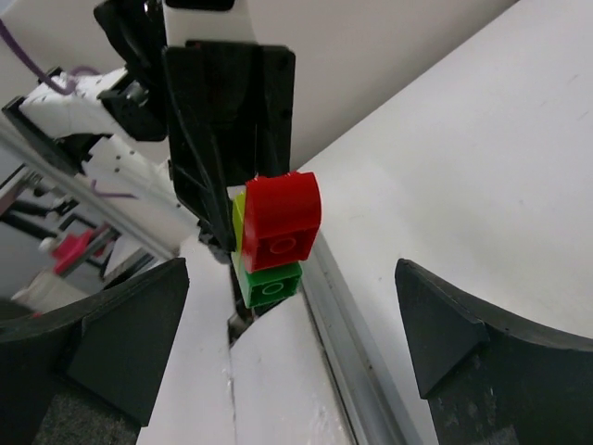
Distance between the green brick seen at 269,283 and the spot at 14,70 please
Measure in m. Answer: 0.698
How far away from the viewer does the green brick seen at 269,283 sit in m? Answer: 0.204
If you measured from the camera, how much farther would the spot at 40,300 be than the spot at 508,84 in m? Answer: 0.211
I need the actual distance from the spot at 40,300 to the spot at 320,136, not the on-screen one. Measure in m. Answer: 0.729
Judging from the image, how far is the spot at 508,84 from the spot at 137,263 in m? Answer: 0.972
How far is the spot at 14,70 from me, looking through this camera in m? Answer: 0.619
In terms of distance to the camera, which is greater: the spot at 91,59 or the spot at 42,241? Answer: spot at 42,241
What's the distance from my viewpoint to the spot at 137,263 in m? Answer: 1.017
